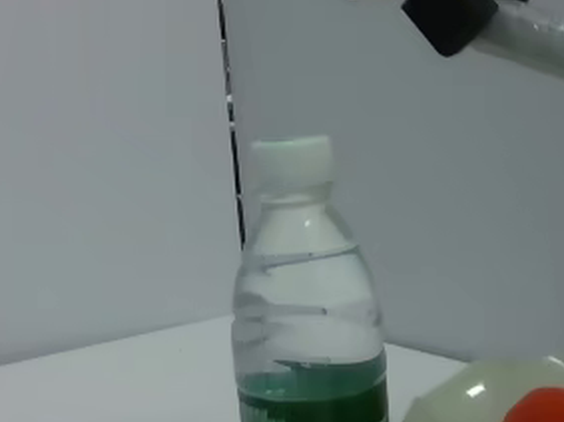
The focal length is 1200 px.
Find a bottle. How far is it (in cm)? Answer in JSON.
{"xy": [307, 347], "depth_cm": 44.9}
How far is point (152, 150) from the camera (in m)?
0.961
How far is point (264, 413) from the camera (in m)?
0.455
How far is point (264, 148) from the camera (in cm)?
45.4
